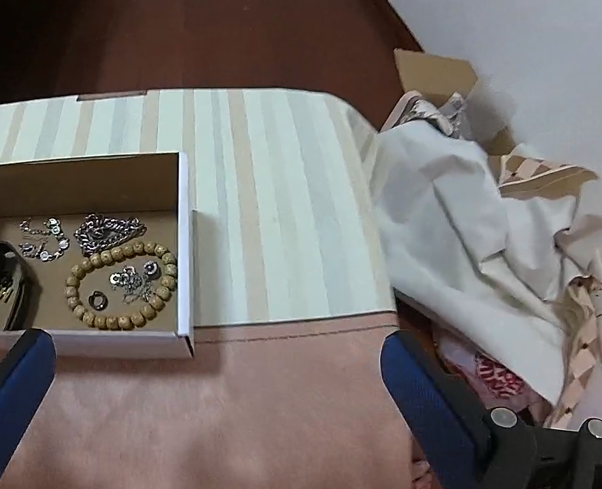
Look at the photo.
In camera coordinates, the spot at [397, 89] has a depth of 112 centimeters.
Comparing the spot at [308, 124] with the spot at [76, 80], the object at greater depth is the spot at [76, 80].
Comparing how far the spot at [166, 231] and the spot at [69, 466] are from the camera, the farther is the spot at [166, 231].
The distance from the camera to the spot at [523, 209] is 60 centimeters.
